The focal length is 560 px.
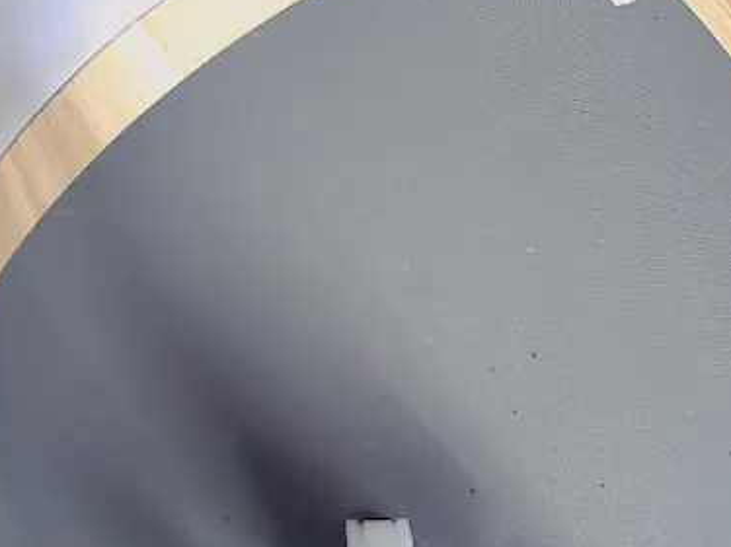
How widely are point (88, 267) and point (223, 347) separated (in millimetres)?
36

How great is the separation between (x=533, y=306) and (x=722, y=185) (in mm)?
64

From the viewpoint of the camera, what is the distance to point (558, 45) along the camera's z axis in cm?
10.8

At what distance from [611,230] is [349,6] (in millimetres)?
74

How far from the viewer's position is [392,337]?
101 millimetres

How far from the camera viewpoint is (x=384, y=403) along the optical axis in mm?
100

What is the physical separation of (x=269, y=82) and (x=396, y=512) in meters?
0.090

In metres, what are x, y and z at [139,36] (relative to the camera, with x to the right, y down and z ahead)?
(-0.056, -0.059, 0.107)

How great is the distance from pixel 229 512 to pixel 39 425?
5.0cm

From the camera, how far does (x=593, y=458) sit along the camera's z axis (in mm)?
100

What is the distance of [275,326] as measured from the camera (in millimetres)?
101

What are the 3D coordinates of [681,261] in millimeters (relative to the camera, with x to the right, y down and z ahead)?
(70, -4, 104)

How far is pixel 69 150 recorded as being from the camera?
0.341 feet

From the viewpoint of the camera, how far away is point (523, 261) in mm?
103

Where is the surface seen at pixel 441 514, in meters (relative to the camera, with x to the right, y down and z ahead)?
(0.014, 0.047, 0.098)

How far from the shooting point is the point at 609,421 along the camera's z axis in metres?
0.101

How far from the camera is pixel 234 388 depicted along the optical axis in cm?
10.0

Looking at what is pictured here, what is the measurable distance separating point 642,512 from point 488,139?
0.294ft
